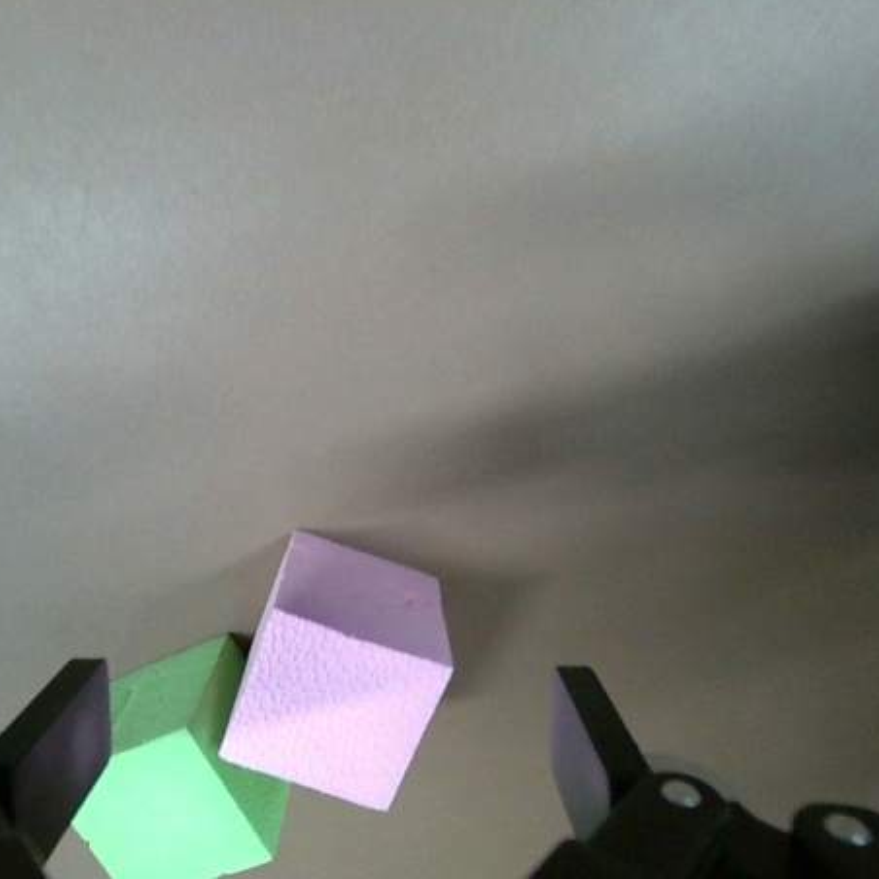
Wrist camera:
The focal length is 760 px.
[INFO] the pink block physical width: 0.061 m
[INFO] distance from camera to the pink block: 0.235 m
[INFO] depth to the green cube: 0.252 m
